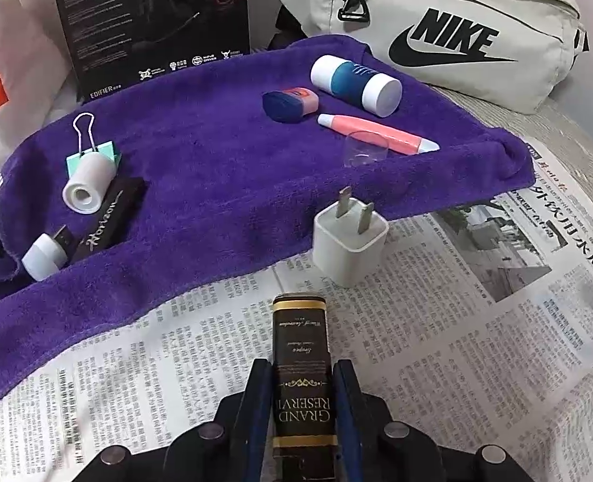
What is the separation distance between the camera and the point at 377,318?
0.14m

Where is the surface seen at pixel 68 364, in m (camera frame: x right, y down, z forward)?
(-0.114, 0.056, 0.122)

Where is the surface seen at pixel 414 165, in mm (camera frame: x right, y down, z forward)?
(59, -40, 153)

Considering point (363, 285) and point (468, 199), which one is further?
point (468, 199)

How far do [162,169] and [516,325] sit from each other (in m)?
0.23

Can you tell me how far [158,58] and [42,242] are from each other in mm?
275

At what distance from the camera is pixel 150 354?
12.8cm

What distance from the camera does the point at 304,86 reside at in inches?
11.16

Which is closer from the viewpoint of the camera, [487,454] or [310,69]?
[487,454]

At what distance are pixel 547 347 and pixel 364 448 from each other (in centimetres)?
12.3

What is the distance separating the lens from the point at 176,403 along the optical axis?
11.3cm

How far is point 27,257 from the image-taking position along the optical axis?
0.14 metres

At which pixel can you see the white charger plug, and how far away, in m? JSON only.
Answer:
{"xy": [349, 248], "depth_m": 0.130}

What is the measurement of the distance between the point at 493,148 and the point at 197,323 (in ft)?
0.64

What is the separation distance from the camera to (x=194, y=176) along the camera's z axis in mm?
197

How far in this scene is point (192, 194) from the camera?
0.612ft

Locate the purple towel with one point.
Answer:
(228, 195)

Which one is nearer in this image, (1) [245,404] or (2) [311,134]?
(1) [245,404]

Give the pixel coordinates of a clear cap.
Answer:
(362, 153)

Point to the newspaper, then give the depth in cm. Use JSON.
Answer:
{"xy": [491, 369], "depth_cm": 11.8}

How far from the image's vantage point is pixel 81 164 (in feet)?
0.57
